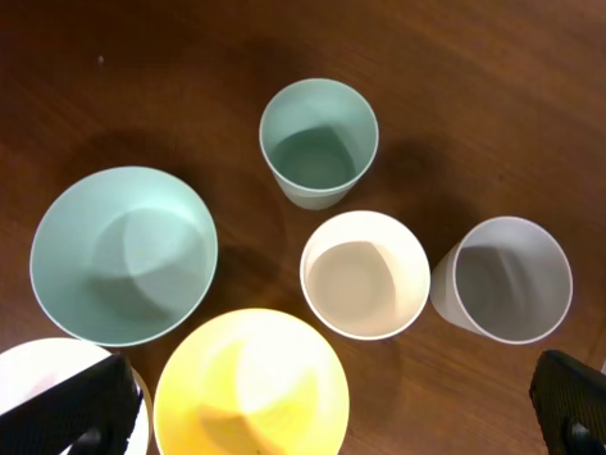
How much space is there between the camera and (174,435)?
0.881 feet

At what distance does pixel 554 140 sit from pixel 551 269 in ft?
0.527

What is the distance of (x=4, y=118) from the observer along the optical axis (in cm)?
36.1

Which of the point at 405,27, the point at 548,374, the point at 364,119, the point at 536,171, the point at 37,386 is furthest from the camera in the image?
the point at 405,27

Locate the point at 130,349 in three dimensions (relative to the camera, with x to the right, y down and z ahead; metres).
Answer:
(-0.126, 0.090, 0.317)

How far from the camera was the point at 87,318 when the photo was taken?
29.7 cm

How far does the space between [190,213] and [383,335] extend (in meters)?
0.175

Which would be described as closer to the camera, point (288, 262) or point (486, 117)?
point (288, 262)

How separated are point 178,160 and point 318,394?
0.215m

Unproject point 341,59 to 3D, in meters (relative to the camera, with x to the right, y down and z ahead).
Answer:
(0.035, -0.153, 0.376)

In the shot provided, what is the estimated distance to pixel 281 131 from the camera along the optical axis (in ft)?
0.993

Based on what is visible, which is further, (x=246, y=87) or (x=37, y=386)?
(x=246, y=87)

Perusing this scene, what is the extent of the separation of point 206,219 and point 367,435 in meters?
0.195

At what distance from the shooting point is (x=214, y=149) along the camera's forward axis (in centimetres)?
35.5

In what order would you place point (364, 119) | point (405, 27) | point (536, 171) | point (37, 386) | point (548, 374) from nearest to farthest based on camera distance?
1. point (548, 374)
2. point (364, 119)
3. point (37, 386)
4. point (536, 171)
5. point (405, 27)

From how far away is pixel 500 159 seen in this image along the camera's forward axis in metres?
0.353

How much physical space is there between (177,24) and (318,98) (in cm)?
18.2

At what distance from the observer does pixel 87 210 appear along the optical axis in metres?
0.316

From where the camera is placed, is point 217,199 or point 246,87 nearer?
point 217,199

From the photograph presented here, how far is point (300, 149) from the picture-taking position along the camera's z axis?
1.131 feet

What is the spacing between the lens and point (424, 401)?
306 millimetres

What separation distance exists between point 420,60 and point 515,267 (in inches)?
8.12

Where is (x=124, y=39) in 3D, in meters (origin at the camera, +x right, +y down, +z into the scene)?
(-0.156, -0.166, 0.380)
